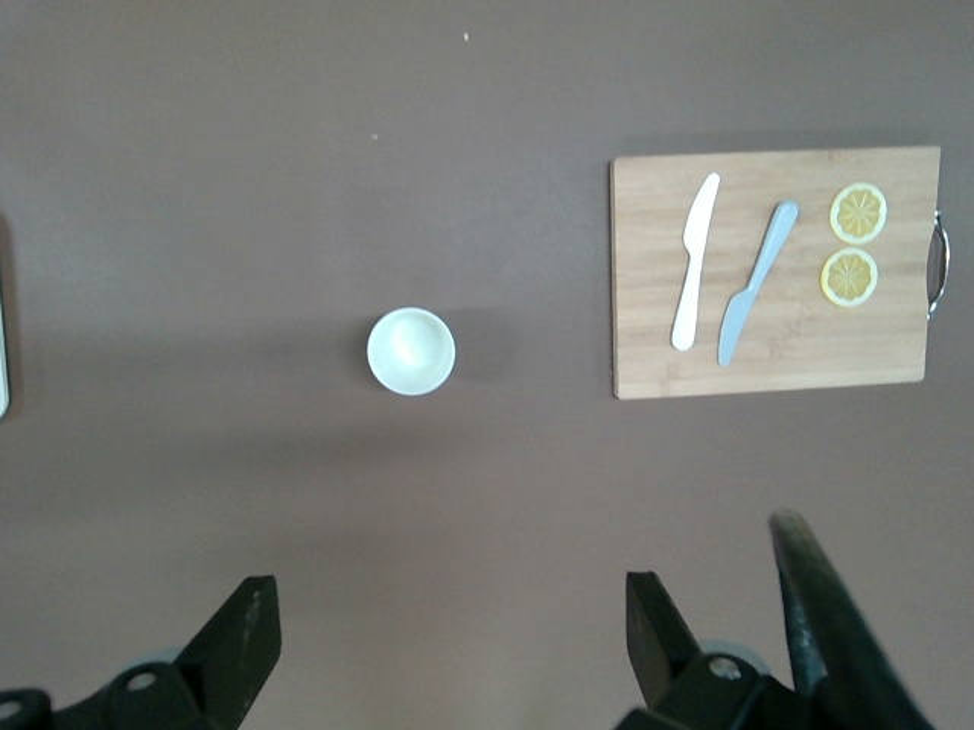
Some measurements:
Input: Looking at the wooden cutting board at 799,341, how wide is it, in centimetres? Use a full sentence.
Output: The physical width of the wooden cutting board at 799,341 comes out to 32.4 centimetres.
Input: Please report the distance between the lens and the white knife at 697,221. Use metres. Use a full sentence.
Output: The range from the camera to the white knife at 697,221 is 0.575 metres.
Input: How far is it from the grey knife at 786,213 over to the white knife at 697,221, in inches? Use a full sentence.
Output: The direct distance between the grey knife at 786,213 and the white knife at 697,221 works out to 3.5 inches.
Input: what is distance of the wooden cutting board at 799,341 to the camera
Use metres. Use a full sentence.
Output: From the lens, the wooden cutting board at 799,341 is about 0.602 metres away.
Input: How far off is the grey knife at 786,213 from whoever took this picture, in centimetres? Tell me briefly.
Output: The grey knife at 786,213 sits 57.9 centimetres from the camera.
